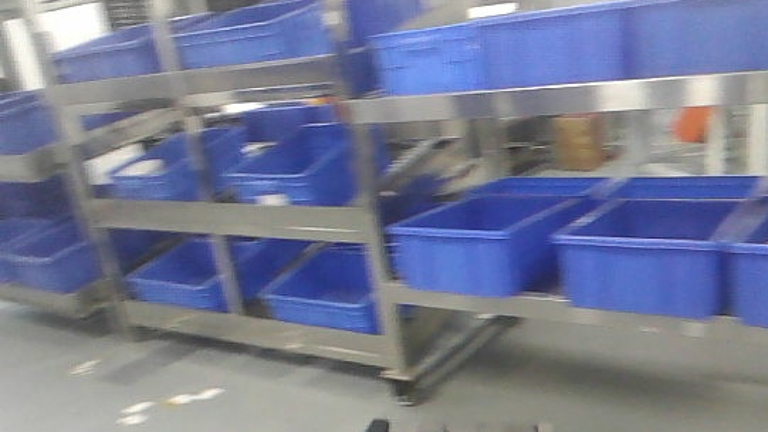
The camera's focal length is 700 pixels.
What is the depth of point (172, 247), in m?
2.79
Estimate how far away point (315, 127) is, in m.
2.29
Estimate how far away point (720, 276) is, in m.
1.43
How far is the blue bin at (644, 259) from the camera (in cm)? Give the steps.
True span ~ 34.0 cm
Endpoints: (560, 259), (721, 259)
Span in the image = 721 - 560 = 161 px
Distance = focal length * true span / span in the image = 700 * 34.0 / 161 = 147.8 cm
